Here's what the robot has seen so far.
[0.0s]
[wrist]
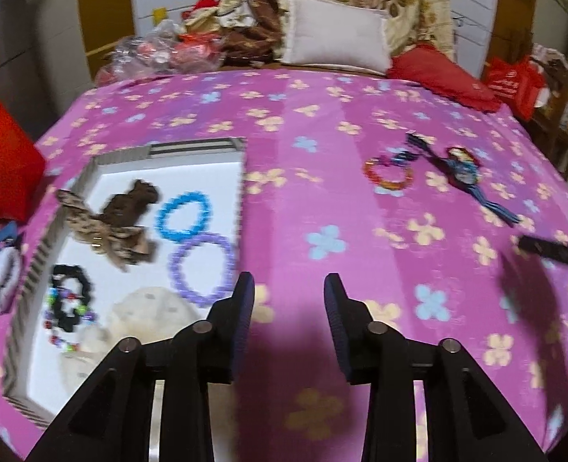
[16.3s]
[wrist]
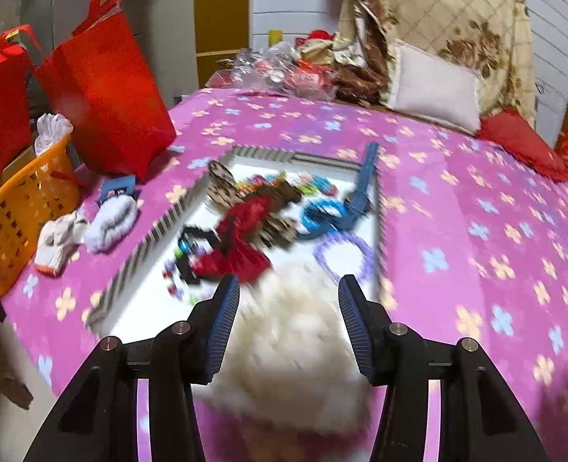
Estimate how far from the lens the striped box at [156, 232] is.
The camera is 9.6 inches from the striped box at [156, 232].

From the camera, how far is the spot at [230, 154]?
Estimated at 14.7 inches.

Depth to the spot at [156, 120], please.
It's about 13.1 inches away.

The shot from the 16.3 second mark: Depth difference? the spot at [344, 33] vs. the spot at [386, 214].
The gap is 19.4 inches.

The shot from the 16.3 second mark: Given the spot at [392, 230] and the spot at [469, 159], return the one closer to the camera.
The spot at [392, 230] is closest.

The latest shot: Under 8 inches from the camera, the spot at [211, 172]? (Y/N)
N

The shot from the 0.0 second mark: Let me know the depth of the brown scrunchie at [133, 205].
Maybe 9.1 inches.

